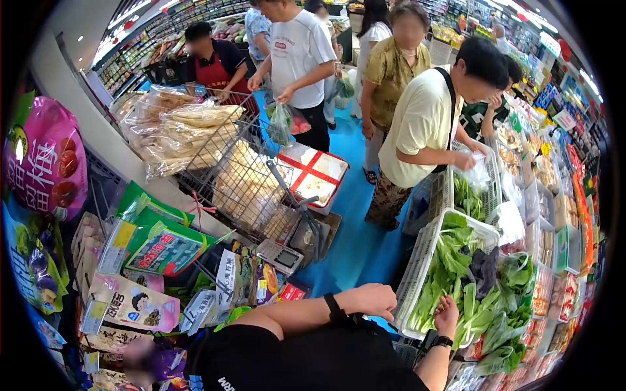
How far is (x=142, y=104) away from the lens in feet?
1.805

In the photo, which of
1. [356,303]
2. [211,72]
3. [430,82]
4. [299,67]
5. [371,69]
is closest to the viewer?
[356,303]

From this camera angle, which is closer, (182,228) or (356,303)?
(182,228)

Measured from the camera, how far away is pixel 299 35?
880 millimetres

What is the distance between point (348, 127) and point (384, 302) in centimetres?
222.9

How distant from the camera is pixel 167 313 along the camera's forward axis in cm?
25.8

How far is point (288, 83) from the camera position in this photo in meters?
1.107

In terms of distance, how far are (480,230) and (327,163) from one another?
117.1cm

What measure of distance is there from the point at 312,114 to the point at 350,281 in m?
1.376

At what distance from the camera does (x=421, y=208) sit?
5.602 feet

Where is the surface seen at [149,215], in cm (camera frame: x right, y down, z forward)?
(-22.3, 3.9, 21.4)

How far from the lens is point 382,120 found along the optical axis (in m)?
1.200

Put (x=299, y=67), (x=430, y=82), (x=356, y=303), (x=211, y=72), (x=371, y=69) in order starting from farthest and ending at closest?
(x=211, y=72) → (x=299, y=67) → (x=371, y=69) → (x=430, y=82) → (x=356, y=303)

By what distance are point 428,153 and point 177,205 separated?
102.4 cm

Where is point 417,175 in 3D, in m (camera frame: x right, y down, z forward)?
(0.563, -0.064, 0.924)

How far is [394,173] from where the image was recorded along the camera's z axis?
97.4cm

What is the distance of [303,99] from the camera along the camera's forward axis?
119.6cm

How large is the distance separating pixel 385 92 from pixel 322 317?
116.1 cm

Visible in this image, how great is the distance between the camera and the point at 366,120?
1.179 meters

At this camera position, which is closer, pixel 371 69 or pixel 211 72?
pixel 371 69

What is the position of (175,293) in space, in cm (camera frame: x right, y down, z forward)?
(-51.8, 41.4, 57.0)

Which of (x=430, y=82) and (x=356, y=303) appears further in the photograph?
(x=430, y=82)

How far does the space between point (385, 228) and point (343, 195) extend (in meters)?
0.491
